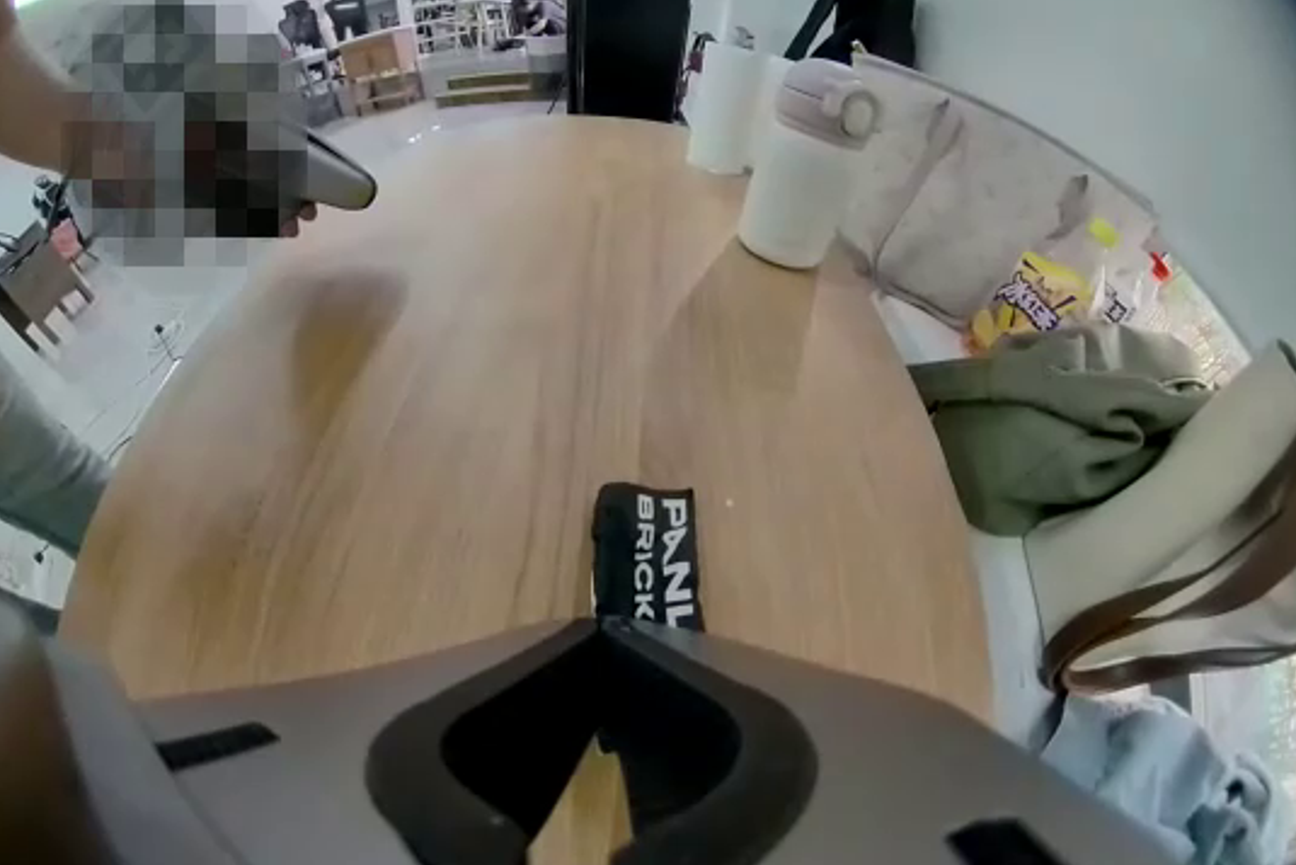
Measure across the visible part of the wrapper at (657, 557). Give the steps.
True size: about 3.7 cm
Edges: (594, 557), (696, 557)
Size in pixels = 696 - 594 = 102 px
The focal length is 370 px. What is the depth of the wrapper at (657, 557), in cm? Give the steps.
Distance from the camera = focal length * true size / size in pixels = 370 * 3.7 / 102 = 13.4 cm
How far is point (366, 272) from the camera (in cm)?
22.1
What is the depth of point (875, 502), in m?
0.143
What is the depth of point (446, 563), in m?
0.126
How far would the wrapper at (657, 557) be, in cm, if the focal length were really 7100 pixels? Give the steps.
Distance from the camera = focal length * true size / size in pixels = 7100 * 3.7 / 102 = 257.5 cm
